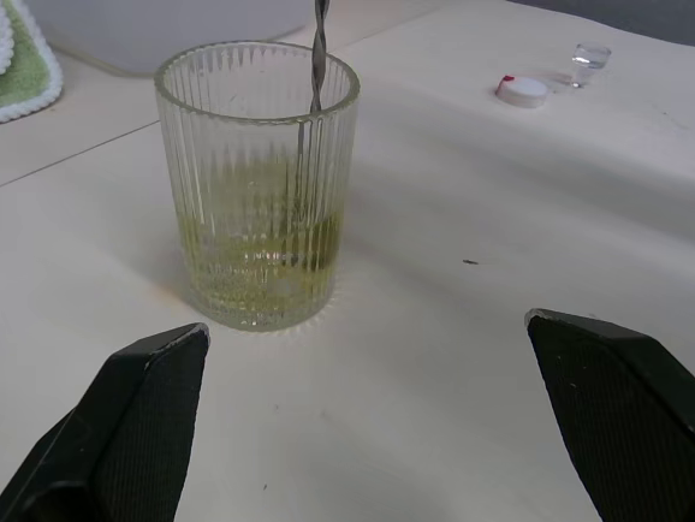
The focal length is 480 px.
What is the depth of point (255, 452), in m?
0.160
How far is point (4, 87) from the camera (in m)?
0.320
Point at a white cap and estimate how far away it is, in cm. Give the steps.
Location: (521, 90)
Edges: (499, 86), (546, 97)
Size in the image = sqrt((546 - 499)^2 + (97 - 86)^2) = 48 px
Actual size ≈ 3.8 cm
Depth = focal length * actual size / size in the image = 480 * 3.8 / 48 = 38.0 cm
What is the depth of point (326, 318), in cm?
20.8
